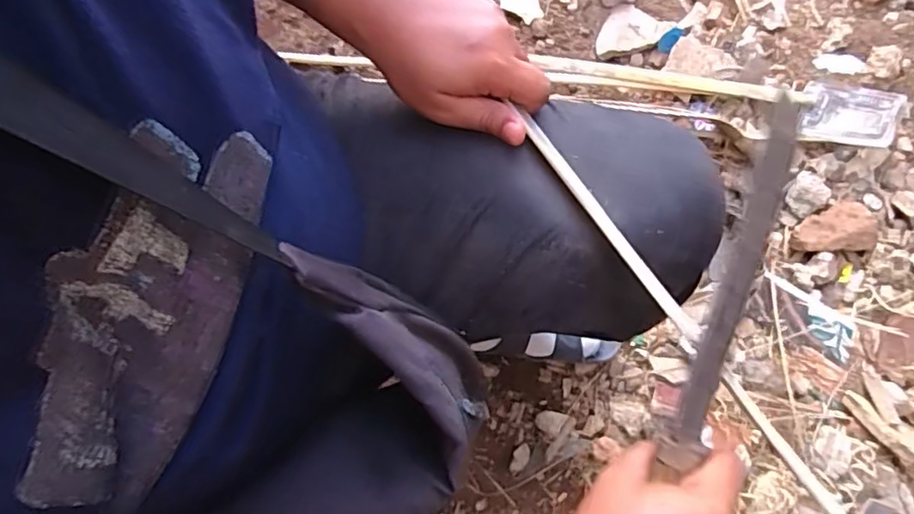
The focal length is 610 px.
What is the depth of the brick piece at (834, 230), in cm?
80.9
